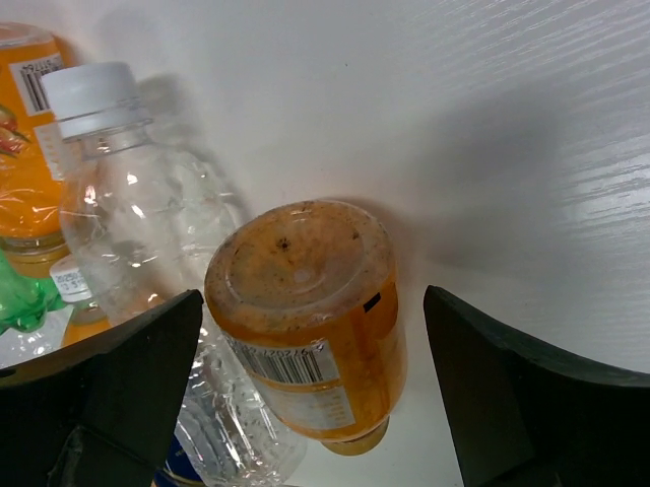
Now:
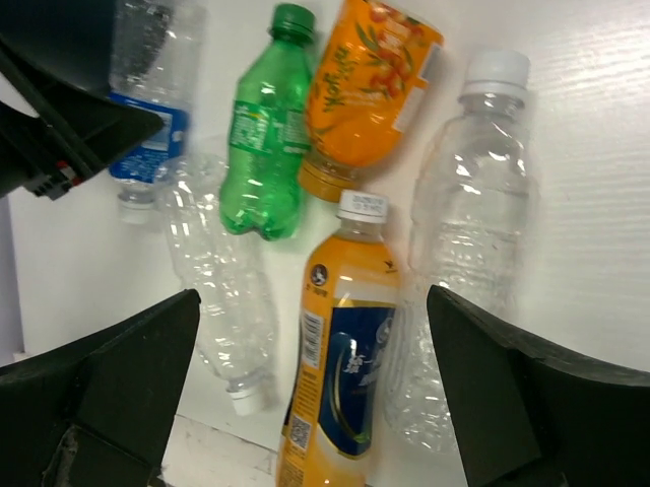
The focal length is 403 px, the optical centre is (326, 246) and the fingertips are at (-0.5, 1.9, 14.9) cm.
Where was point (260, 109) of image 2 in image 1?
out of view
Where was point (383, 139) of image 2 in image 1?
[56, 195]
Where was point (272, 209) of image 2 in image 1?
[8, 299]
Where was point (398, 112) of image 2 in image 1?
[45, 161]
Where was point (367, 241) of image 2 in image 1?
[96, 319]
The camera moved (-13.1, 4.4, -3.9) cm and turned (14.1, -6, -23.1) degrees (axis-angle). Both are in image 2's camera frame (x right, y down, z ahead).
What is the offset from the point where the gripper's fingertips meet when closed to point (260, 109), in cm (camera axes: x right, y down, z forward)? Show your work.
In image 1: out of view, so can't triangulate
Estimated depth ≈ 26.1 cm
Right of the camera = (x - centre x) × depth / focal length = (260 - 326) × 26.1 / 403 = -4.3 cm
Down from the camera = (y - centre y) × depth / focal length = (109 - 246) × 26.1 / 403 = -8.9 cm
Offset = (right, down, depth) - fingertips = (-4.3, -8.9, 26.1) - (-0.5, 1.9, 14.9) = (-3.8, -10.8, 11.2) cm
Between the fingers? no
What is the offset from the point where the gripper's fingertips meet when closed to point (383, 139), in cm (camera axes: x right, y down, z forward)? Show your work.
In image 1: (56, 195)
Lens distortion: small
Without the rotation = (56, 195) rotated by (-14.1, 6, 23.1) degrees = (138, 207)
Shift in x = 138 - 383 = -245 px
Pixels from centre = 138 - 326 = -188 px
Depth = (focal length × move right - pixels from centre × move ahead) / shift = (403 × (-13.1) - (-188) × (-3.9)) / (-245) = (-5279.3 - 733.2) / (-245) = -6012.5 / (-245) = 24.5 cm
Right of the camera = (x - centre x) × depth / focal length = (383 - 326) × 24.5 / 403 = 3.5 cm
Down from the camera = (y - centre y) × depth / focal length = (139 - 246) × 24.5 / 403 = -6.5 cm
Offset = (right, down, depth) - fingertips = (3.5, -6.5, 24.5) - (-0.5, 1.9, 14.9) = (4.0, -8.4, 9.6) cm
Between the fingers? no
